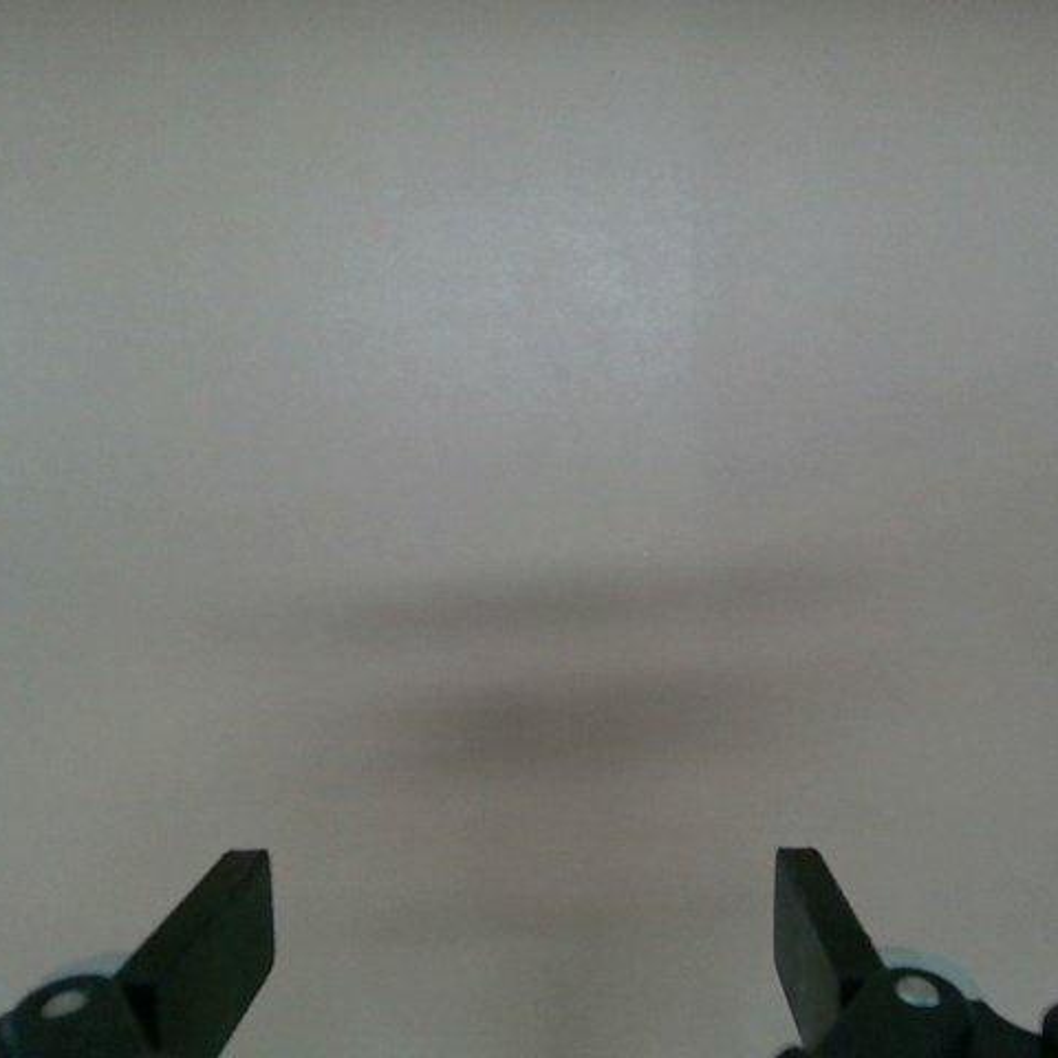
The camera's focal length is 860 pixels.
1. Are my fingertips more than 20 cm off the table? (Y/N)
Y
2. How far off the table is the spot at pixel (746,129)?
0.0 cm
